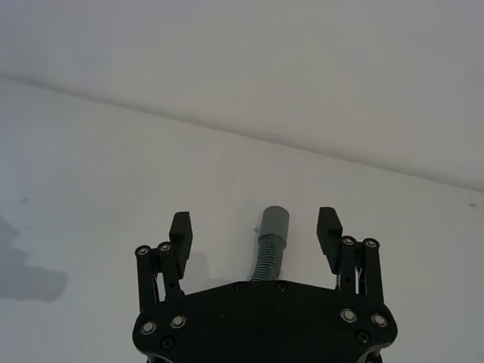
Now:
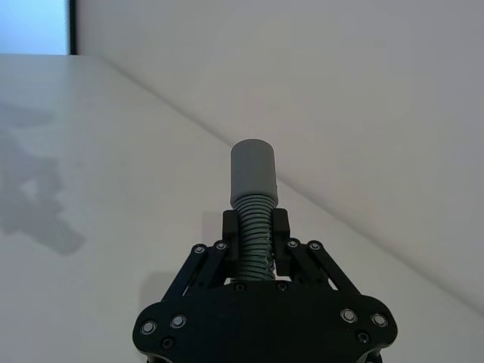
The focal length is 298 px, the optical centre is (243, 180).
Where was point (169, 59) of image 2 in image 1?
[60, 48]
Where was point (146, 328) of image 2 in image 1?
on the gripper
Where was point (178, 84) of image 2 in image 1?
[83, 73]
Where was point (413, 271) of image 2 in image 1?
[380, 175]
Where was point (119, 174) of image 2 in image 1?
[63, 195]
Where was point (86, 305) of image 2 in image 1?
[90, 342]
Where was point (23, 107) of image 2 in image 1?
out of view
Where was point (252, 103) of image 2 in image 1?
[171, 67]
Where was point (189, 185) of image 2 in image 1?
[142, 177]
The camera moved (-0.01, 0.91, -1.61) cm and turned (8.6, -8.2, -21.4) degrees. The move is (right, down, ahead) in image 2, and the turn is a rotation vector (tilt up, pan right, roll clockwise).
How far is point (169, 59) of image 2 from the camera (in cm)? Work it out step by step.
Same point in image 1: (60, 48)
Lens distortion: small
Corrected for the turn = (60, 48) rotated by (-8.6, 8.2, 21.4) degrees = (167, 61)
Parallax in x = 167 − 169 = -2 px, too small to triangulate
Depth ≈ 53.7 cm
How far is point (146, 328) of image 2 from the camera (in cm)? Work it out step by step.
Same point in image 1: it moves with the camera, so can't triangulate
Depth ≈ 10.1 cm
